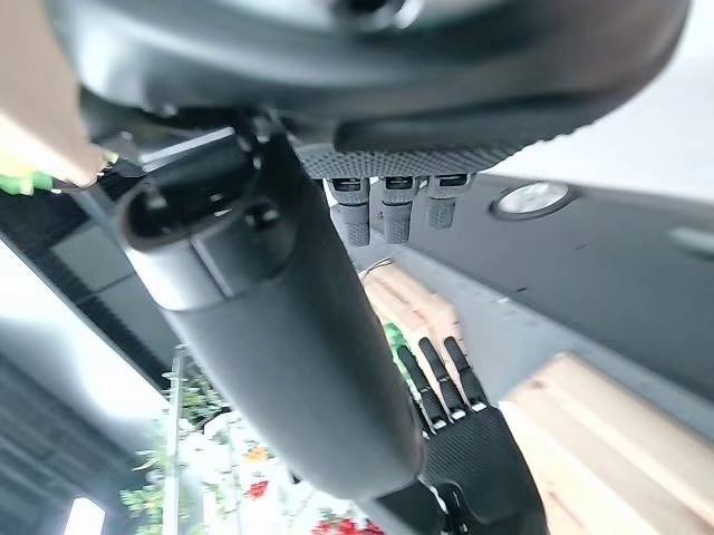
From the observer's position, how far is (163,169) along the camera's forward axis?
5.6 cm

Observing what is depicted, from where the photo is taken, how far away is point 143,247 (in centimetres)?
5.5

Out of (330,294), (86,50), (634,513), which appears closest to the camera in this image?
(86,50)

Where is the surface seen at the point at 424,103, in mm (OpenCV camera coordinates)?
(11, -27, 53)

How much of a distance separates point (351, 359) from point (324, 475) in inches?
1.22

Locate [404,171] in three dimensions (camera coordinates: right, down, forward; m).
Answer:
(0.013, -0.027, 0.087)

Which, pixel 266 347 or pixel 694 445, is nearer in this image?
pixel 266 347

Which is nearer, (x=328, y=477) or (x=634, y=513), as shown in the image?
(x=328, y=477)

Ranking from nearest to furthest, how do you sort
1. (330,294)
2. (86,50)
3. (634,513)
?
(86,50), (330,294), (634,513)

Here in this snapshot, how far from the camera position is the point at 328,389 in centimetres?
6.9

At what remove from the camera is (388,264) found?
1.083m

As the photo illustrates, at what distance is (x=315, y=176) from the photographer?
0.090 m

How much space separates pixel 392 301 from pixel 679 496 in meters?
0.664

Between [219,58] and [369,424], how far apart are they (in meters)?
0.075

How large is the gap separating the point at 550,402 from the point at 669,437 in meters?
0.132

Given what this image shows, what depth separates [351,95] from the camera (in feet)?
0.166

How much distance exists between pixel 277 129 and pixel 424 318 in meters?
0.822

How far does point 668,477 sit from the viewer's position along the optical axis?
369mm

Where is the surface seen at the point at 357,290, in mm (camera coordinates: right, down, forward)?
(0, 3, 76)

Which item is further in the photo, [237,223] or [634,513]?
[634,513]

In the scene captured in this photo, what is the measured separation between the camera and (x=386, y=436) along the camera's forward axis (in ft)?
0.268

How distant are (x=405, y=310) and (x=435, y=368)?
547 millimetres

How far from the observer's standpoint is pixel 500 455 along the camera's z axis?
267 mm
